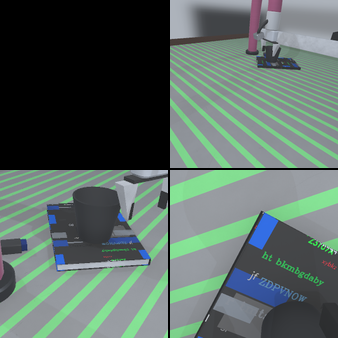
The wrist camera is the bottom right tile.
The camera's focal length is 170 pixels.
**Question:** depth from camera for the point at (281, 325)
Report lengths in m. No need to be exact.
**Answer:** That's 0.13 metres.

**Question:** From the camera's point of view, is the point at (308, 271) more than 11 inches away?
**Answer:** nope

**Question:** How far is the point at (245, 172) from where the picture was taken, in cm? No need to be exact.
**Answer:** Its depth is about 13 centimetres.

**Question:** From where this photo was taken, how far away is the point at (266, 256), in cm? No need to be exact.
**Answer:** That's 14 centimetres.

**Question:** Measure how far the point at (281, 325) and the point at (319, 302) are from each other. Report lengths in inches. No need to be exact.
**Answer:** Around 2 inches, point to point.

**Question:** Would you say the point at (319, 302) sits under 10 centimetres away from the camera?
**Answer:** nope

